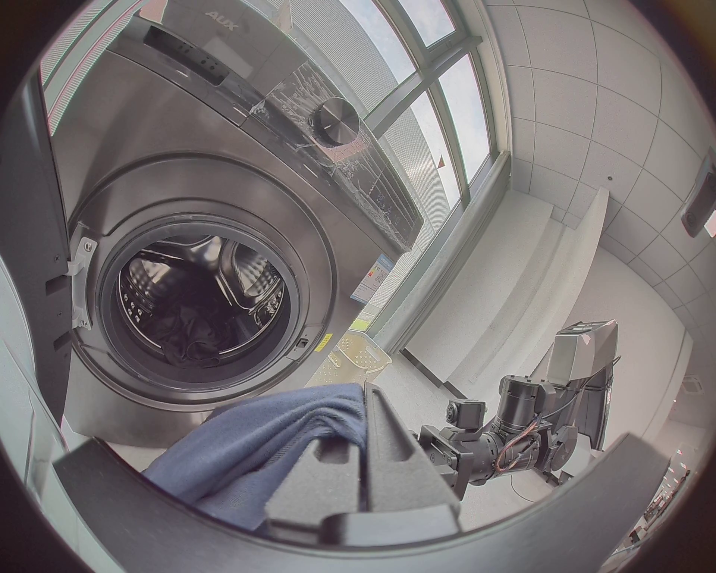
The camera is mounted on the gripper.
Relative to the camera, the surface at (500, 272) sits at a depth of 204.3 centimetres.
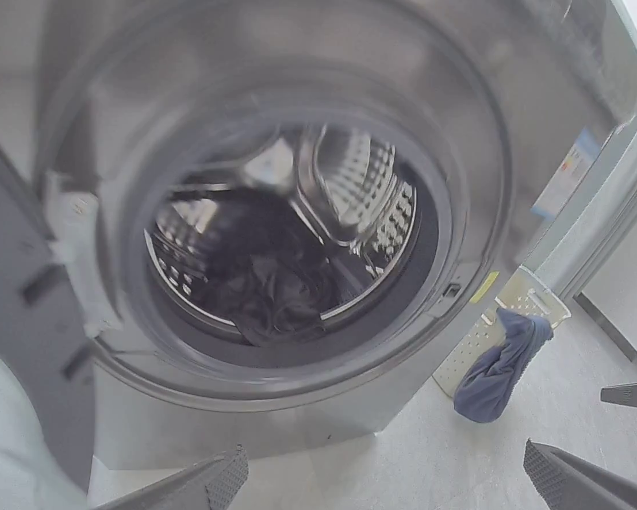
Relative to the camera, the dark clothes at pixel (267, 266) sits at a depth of 45.0 centimetres.
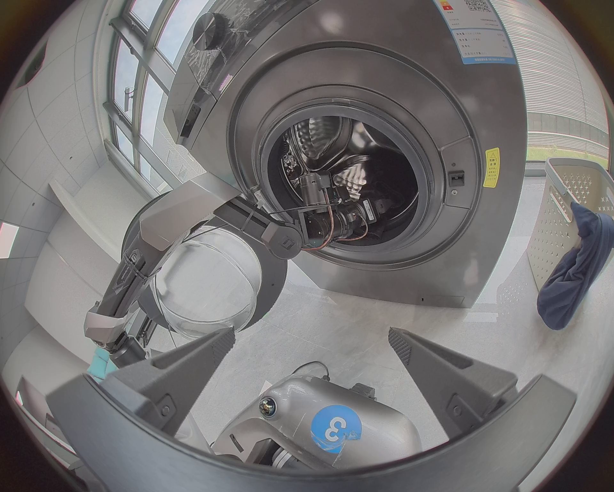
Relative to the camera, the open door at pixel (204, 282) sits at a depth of 36.5 centimetres.
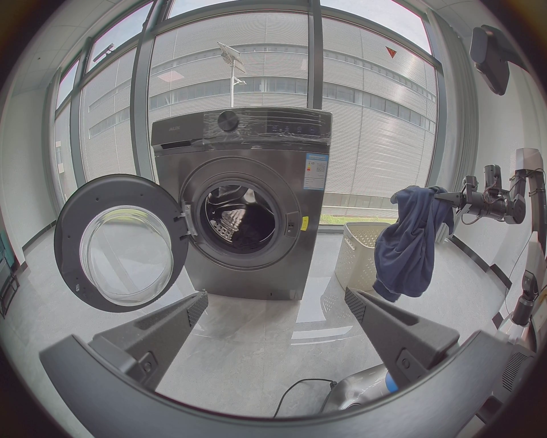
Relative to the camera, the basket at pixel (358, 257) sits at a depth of 63.9 centimetres.
